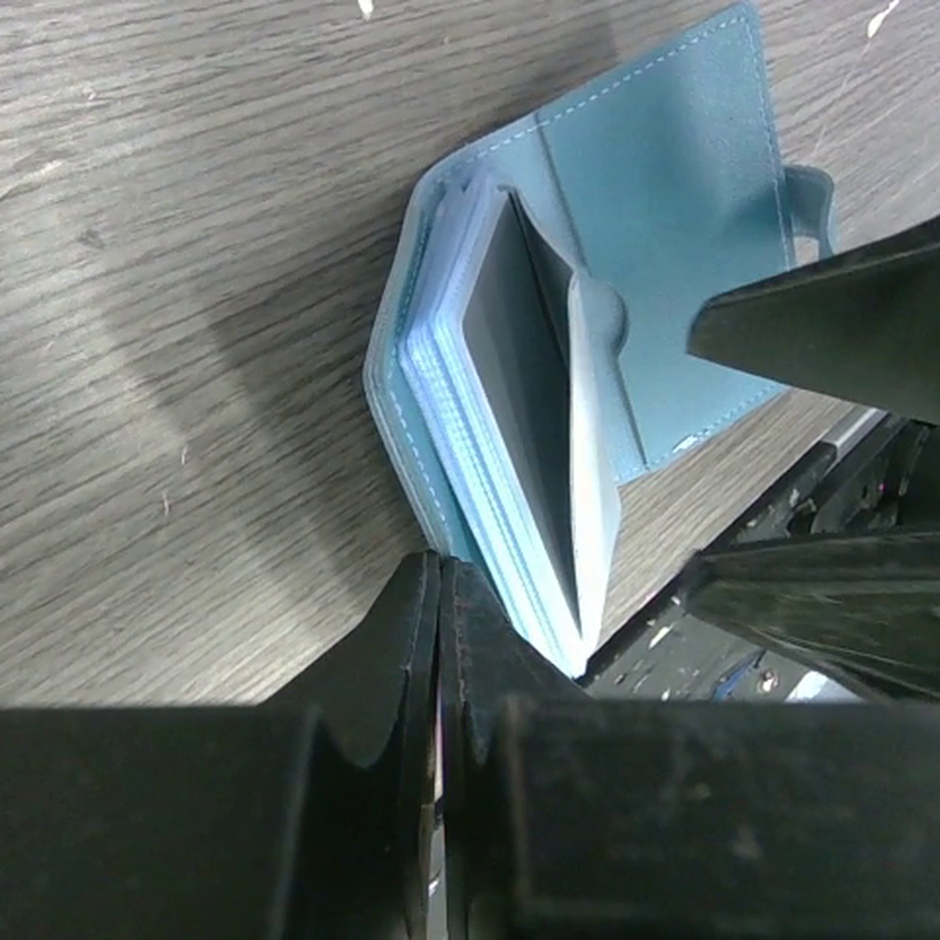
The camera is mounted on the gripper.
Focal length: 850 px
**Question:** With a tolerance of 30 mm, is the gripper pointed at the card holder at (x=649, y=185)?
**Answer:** no

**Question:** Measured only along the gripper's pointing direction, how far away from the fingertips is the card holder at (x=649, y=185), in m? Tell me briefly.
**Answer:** To be level with the card holder at (x=649, y=185), the gripper must still advance 0.092 m.

